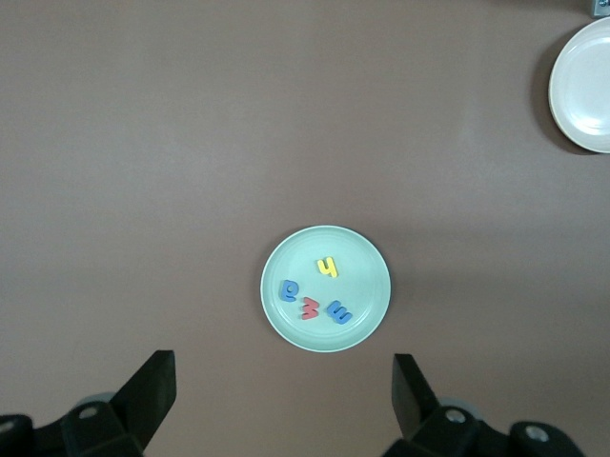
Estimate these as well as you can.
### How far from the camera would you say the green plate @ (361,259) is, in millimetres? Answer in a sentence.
From where the picture was taken, the green plate @ (361,259) is about 584 millimetres away.

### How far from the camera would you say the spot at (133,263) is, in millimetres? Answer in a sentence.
From where the picture was taken, the spot at (133,263) is about 581 millimetres away.

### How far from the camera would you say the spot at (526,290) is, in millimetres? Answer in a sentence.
From where the picture was taken, the spot at (526,290) is about 604 millimetres away.

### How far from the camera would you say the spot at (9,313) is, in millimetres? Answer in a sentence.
From where the picture was taken, the spot at (9,313) is about 582 millimetres away.

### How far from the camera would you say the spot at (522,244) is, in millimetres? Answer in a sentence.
From where the picture was taken, the spot at (522,244) is about 596 millimetres away.

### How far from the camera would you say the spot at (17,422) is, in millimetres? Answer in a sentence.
From where the picture was taken, the spot at (17,422) is about 105 millimetres away.

